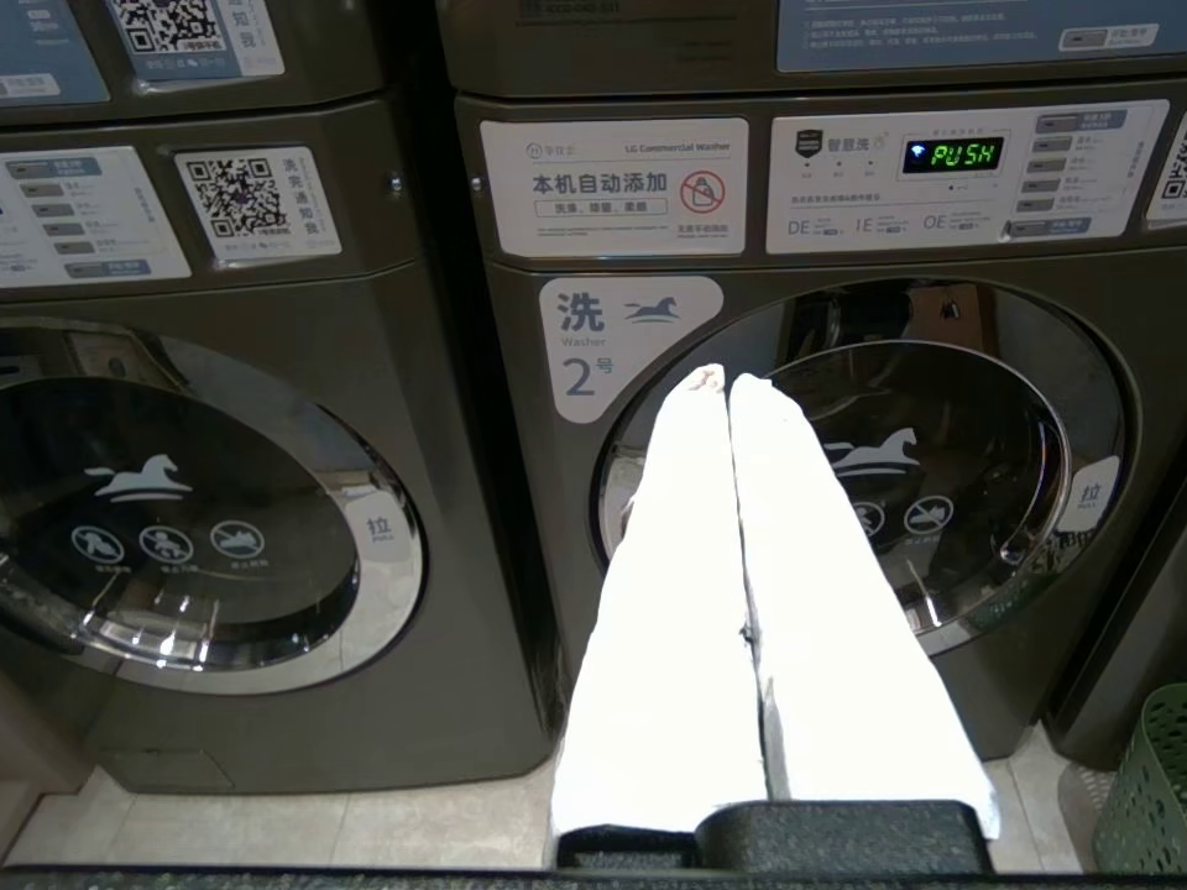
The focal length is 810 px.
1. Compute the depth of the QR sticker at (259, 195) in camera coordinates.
It's about 611 mm away.
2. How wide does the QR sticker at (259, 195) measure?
Looks like 98 mm.
